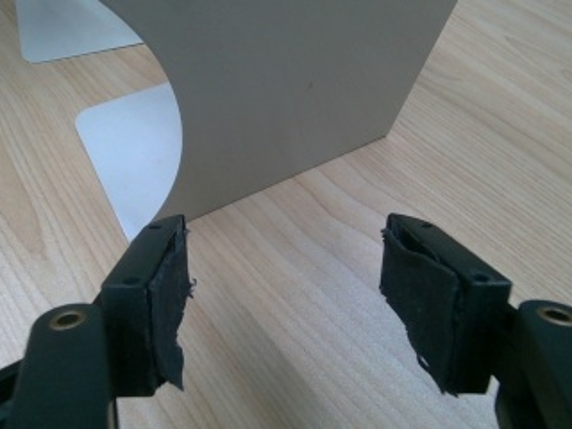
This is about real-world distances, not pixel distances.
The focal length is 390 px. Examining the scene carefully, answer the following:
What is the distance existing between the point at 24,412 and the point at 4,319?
11.3cm

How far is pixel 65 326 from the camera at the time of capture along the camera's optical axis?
0.204ft

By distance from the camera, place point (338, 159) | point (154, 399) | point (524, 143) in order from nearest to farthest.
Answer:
point (154, 399), point (338, 159), point (524, 143)

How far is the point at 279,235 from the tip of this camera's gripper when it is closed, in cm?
5.4

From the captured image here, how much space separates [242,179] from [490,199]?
0.388 feet

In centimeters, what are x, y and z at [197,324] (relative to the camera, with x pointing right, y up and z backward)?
(-3.3, -4.1, -14.3)

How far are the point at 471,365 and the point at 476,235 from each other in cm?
11.7

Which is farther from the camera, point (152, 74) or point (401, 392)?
point (152, 74)

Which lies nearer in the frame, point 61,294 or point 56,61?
point 61,294

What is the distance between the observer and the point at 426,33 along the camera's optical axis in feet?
0.51

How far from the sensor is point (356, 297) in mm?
157

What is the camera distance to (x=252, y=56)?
0.12 m

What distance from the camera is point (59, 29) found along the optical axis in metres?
0.22

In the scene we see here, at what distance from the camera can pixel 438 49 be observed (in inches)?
9.76

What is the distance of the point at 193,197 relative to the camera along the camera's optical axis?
154 mm

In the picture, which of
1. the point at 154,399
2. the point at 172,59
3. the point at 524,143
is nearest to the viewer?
the point at 172,59

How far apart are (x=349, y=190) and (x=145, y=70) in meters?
0.13

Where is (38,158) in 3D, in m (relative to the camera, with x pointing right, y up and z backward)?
(-0.115, 0.026, -0.171)

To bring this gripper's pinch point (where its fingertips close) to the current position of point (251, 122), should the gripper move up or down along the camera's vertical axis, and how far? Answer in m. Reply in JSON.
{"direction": "up", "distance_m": 0.040}

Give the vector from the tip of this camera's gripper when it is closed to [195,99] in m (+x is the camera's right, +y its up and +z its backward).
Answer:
(-0.027, 0.042, -0.005)

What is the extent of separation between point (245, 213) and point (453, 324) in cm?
10.9

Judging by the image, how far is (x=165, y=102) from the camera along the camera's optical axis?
198 millimetres

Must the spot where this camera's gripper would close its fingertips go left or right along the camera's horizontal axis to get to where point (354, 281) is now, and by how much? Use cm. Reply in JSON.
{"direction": "right", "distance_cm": 2.8}

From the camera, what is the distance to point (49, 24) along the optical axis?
0.720 ft

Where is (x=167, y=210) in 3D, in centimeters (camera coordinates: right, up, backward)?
(-4.7, 0.2, -15.1)

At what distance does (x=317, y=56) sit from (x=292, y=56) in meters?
0.01

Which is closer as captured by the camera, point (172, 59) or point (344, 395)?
point (172, 59)
